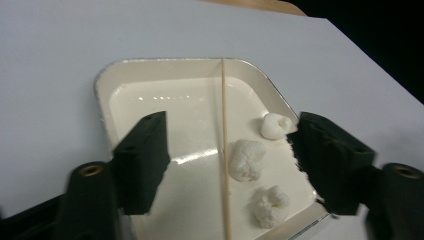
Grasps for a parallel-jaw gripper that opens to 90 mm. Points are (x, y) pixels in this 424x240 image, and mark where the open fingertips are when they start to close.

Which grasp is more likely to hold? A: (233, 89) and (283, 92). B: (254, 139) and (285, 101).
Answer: A

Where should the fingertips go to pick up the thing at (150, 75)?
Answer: [[176, 56], [182, 93]]

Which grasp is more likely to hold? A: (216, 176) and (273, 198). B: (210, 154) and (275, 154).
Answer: B

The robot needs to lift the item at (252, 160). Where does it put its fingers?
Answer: [[214, 150], [277, 165]]

